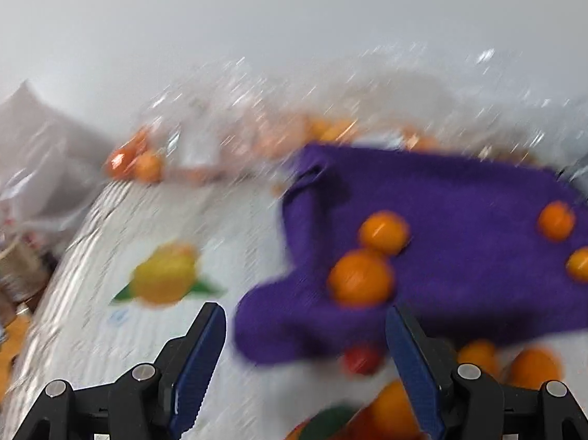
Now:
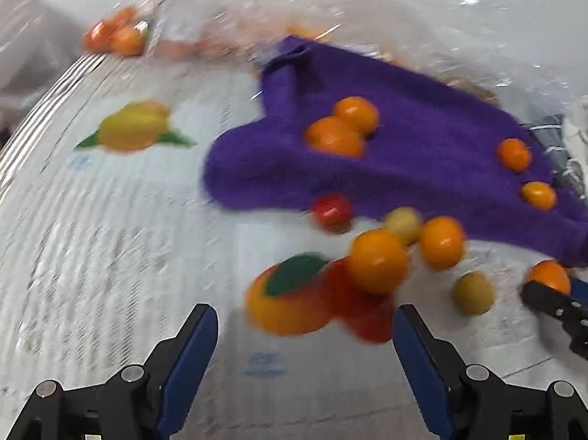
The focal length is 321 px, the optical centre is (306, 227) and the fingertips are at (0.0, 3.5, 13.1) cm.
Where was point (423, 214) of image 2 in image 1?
[457, 340]
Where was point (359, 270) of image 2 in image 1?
[383, 423]
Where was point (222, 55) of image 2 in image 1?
[242, 176]
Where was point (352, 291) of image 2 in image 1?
out of view
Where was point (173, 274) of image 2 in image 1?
[214, 432]
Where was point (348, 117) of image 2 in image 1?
[375, 242]
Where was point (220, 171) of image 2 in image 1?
[248, 336]
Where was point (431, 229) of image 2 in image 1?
[465, 353]
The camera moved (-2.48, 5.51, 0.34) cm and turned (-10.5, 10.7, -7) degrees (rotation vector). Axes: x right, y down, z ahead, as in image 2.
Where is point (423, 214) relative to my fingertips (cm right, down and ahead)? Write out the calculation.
In image 1: (457, 340)
Lens distortion: too large to triangulate
Depth by eye ~ 20.0 cm
Right of the camera ~ 7.7 cm
Down from the camera ~ -0.8 cm
Offset = (right, down, depth) - fingertips = (7.7, -0.8, 20.0) - (0.0, 3.5, 13.1) = (7.7, -4.3, 6.9) cm
Would the fingertips close on that exact spot? no
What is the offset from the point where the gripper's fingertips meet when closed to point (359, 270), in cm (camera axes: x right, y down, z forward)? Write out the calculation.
In image 1: (383, 423)
Lens distortion: too large to triangulate
Depth by eye ~ 15.8 cm
Right of the camera = (x - centre x) * depth / focal length = (359 - 306) * 15.8 / 321 = 2.6 cm
Down from the camera = (y - centre y) * depth / focal length = (270 - 227) * 15.8 / 321 = 2.1 cm
Offset = (right, down, depth) - fingertips = (2.6, 2.1, 15.8) - (0.0, 3.5, 13.1) = (2.6, -1.4, 2.7) cm
Would the fingertips close on that exact spot? no
